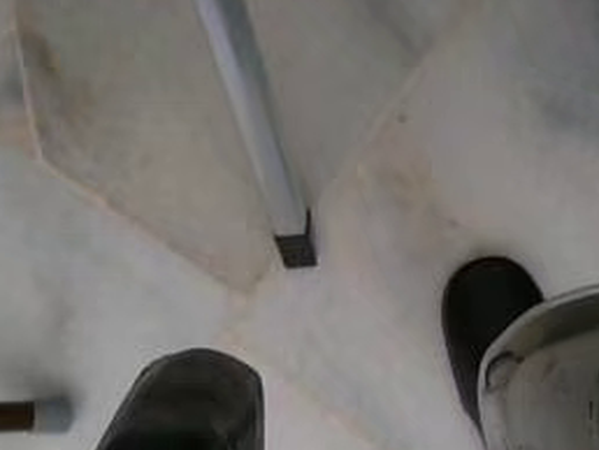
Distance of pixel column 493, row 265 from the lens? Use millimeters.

approximately 602 millimeters

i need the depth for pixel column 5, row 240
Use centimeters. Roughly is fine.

approximately 65 centimeters

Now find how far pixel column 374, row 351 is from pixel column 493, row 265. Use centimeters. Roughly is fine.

approximately 10 centimeters

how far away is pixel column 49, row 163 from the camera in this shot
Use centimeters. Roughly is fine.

approximately 65 centimeters

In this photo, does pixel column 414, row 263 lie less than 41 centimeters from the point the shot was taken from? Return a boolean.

false

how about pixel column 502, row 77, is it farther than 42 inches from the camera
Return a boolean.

false

